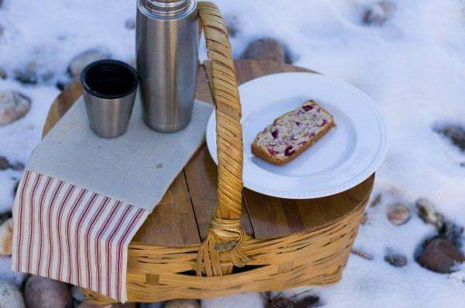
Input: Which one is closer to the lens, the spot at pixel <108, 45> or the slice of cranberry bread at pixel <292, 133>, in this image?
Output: the slice of cranberry bread at pixel <292, 133>
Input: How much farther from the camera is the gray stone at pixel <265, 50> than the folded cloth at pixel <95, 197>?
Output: roughly 0.56 m
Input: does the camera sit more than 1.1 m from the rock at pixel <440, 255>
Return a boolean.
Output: true
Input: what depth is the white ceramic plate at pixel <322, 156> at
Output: roughly 1.59 m
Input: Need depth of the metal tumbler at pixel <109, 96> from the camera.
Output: roughly 1.51 m
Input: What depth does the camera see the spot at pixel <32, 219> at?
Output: roughly 1.53 m
